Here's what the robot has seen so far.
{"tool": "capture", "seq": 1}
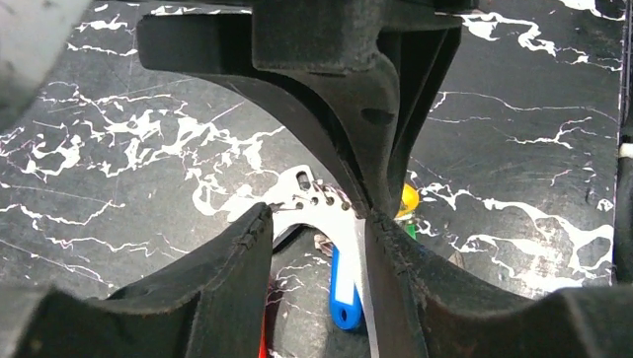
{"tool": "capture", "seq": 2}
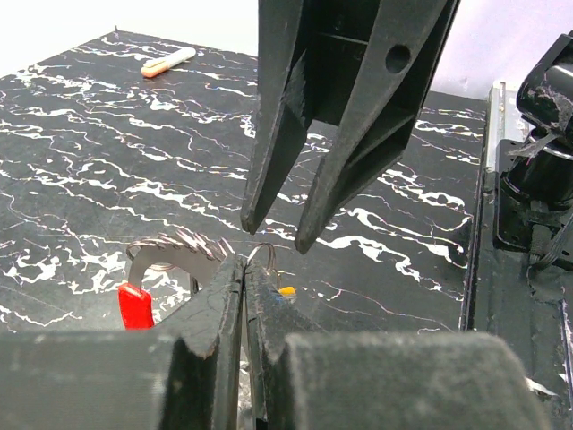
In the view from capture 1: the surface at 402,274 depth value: 8.4 centimetres
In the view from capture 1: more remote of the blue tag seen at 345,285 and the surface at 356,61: the blue tag seen at 345,285
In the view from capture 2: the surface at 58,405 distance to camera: 2.8 centimetres
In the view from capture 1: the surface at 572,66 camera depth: 23.6 centimetres
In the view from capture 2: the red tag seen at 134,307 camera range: 17.1 centimetres
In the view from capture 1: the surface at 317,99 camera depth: 11.0 centimetres
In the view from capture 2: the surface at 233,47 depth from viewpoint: 71.8 centimetres
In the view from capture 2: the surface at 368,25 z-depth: 15.9 centimetres
